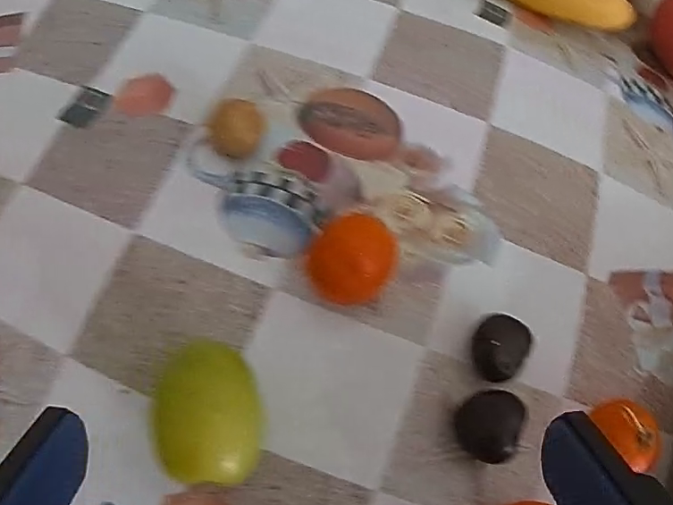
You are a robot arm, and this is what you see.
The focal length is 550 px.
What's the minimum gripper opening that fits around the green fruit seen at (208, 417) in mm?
37mm
